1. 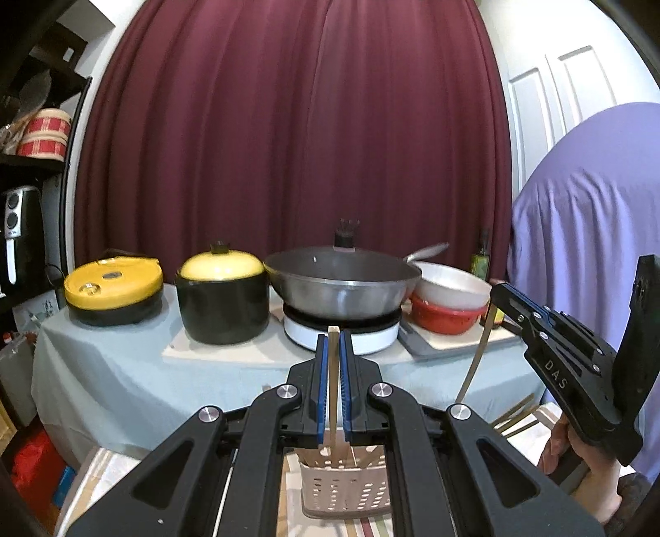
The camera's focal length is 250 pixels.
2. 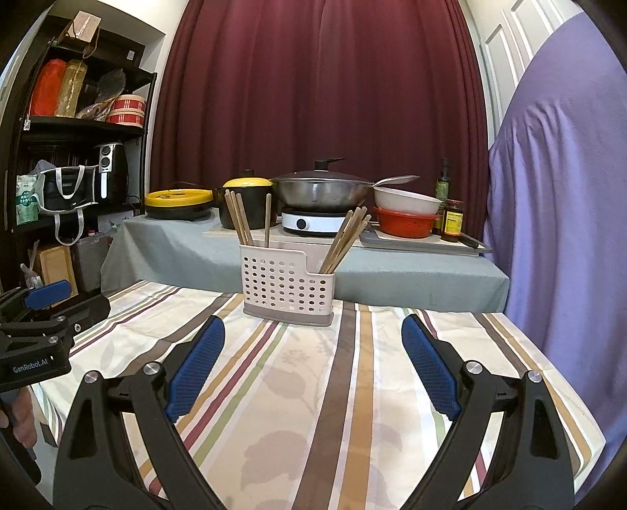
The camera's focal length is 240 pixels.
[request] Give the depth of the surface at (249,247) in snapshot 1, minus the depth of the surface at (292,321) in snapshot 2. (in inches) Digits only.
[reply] 15.7
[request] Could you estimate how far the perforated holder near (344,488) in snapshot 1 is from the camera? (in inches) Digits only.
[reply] 8.3
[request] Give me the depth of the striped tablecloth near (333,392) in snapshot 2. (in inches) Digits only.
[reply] 11.0
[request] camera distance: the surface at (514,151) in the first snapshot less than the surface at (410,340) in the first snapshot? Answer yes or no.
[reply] no
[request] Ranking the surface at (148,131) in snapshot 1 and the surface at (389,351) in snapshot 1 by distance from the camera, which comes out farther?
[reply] surface at (148,131) in snapshot 1
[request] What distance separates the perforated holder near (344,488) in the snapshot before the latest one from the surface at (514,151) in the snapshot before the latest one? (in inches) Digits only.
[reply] 49.6
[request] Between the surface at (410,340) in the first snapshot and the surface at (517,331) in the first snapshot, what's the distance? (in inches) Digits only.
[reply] 13.4
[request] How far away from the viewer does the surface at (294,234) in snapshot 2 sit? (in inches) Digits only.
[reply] 28.1
